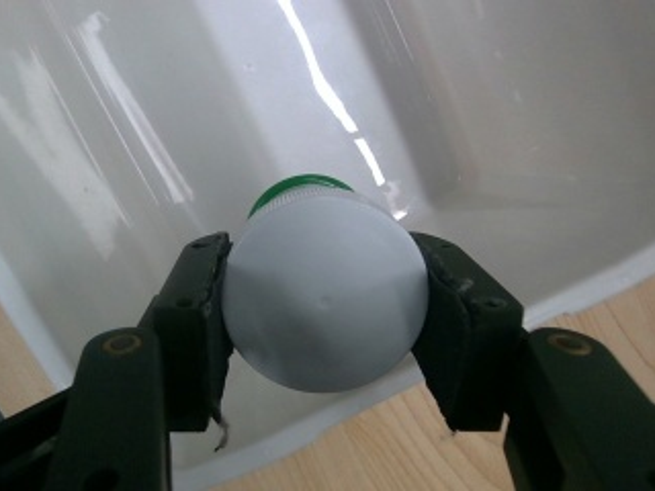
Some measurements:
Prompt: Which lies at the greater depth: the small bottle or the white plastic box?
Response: It's the white plastic box.

